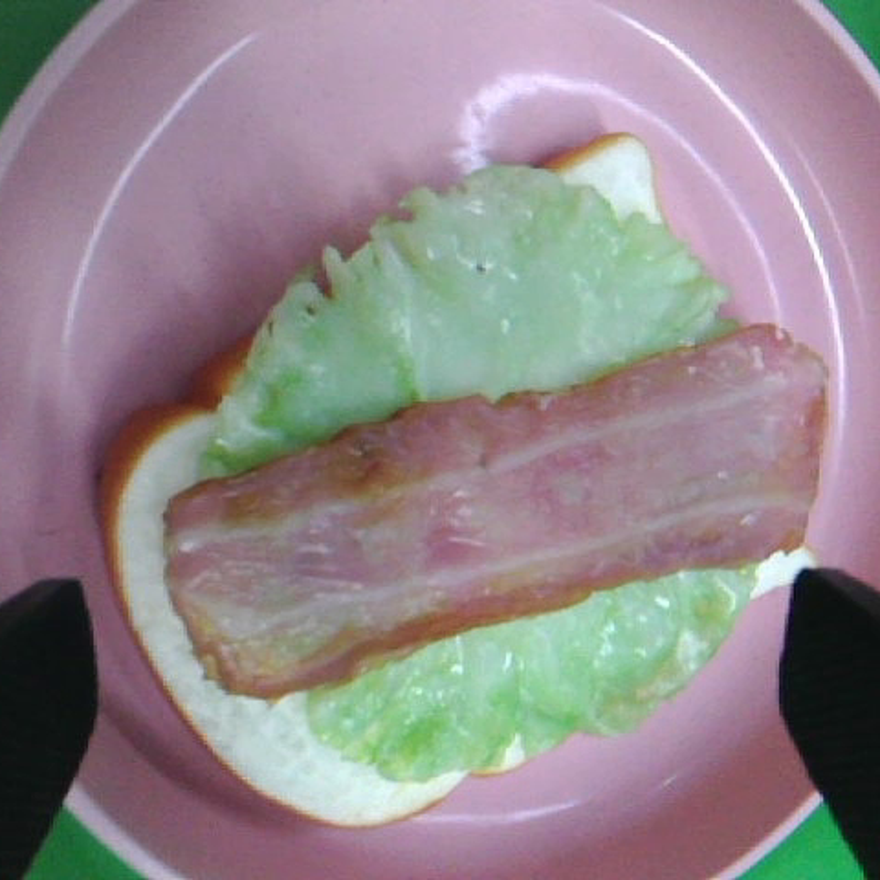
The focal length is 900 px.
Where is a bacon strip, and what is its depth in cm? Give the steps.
Location: (448, 517)
Edges: (173, 600), (823, 414)
Size in the image = √((823 − 173)² + (600 − 414)²) = 676 px
True size ≈ 13.6 cm
Depth = focal length × true size / size in the image = 900 × 13.6 / 676 = 18.1 cm
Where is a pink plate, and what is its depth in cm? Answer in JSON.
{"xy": [191, 145], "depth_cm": 16.6}
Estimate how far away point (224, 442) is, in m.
0.16
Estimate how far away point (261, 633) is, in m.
0.16
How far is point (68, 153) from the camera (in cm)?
14.9
